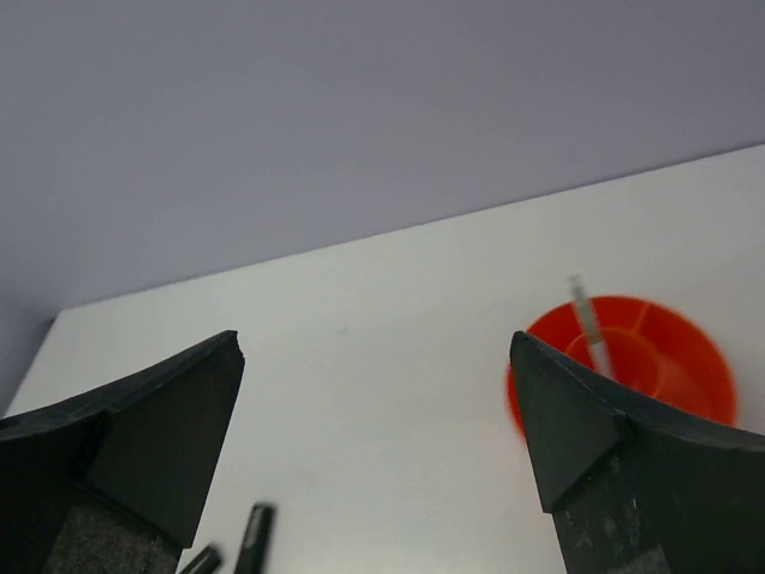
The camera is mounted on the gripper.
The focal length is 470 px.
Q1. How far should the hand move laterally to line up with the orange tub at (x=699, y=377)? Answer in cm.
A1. right by 22.8cm

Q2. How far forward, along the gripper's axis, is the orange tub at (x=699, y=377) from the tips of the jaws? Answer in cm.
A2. roughly 8.5cm

